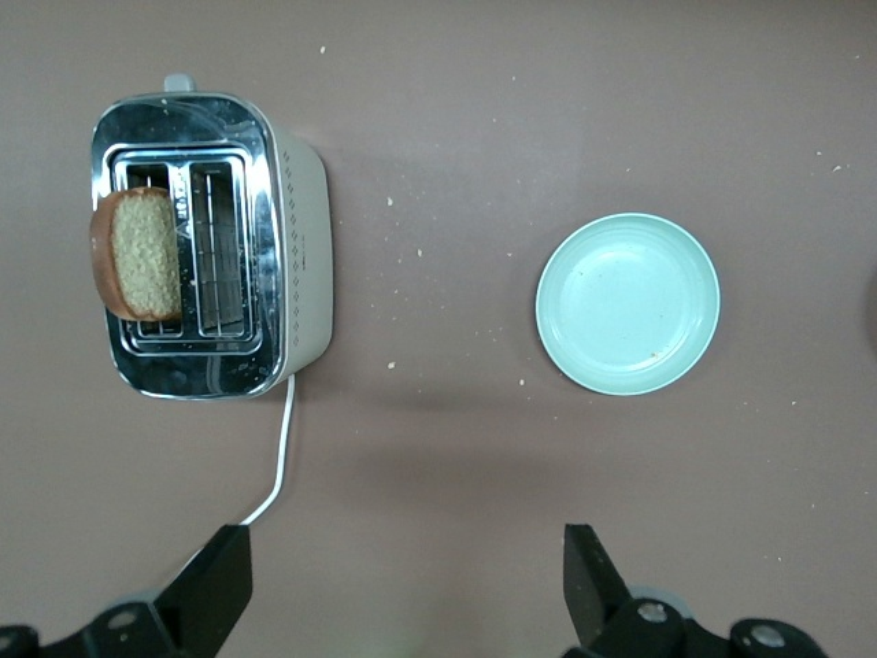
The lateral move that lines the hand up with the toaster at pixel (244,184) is 14.5 cm to the left.
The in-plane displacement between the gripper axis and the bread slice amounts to 22.4 cm to the left and 9.7 cm up.
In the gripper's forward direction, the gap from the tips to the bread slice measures 24.6 cm.
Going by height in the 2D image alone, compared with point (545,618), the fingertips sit higher.
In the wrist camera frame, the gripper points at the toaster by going up.
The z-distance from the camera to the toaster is 41.3 cm.
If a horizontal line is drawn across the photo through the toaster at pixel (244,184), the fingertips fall below it.
